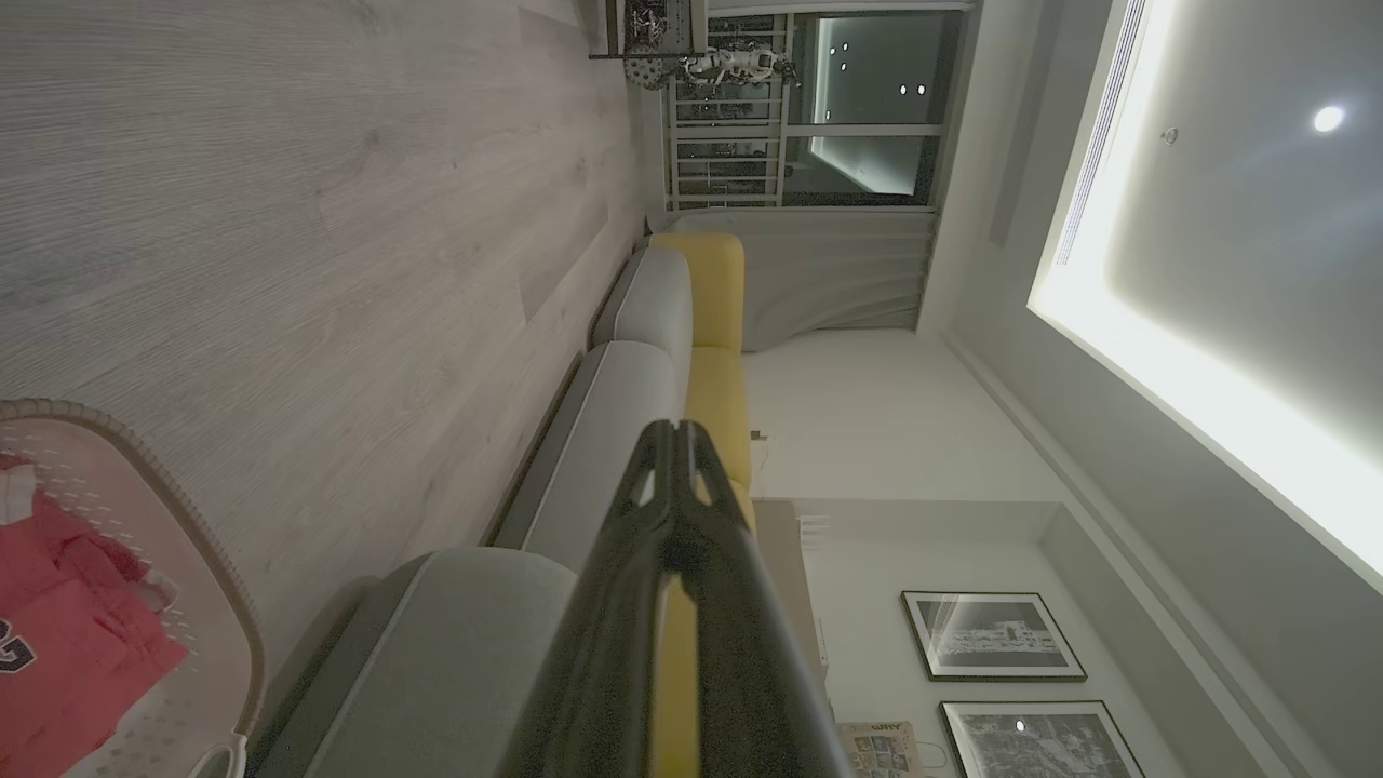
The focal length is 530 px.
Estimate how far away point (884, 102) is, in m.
3.600
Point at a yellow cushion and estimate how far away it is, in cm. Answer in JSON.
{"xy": [713, 250], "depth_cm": 296.4}
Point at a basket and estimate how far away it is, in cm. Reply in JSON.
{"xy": [103, 477], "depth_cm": 30.8}
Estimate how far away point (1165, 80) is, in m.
2.525
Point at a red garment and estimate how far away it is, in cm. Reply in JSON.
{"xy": [112, 639], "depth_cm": 31.2}
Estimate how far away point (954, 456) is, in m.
2.779
